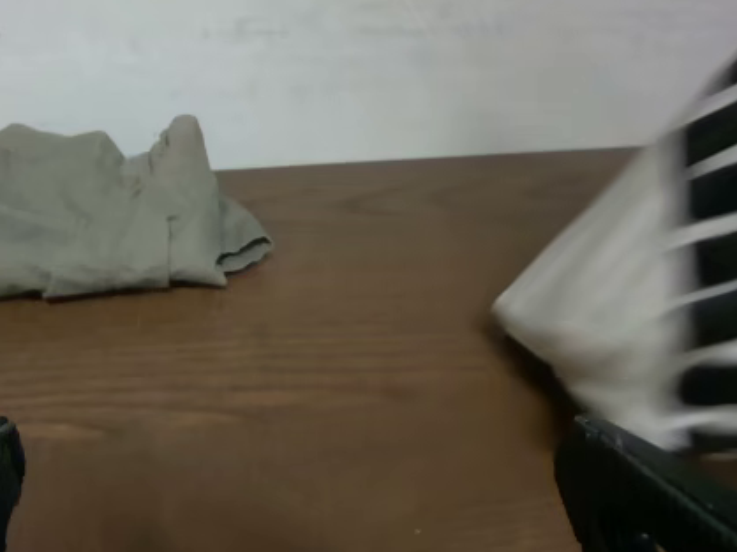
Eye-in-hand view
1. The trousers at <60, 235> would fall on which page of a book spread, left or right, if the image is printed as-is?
left
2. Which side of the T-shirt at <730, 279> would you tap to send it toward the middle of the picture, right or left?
right
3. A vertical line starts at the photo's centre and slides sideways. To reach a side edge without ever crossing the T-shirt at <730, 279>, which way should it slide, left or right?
left
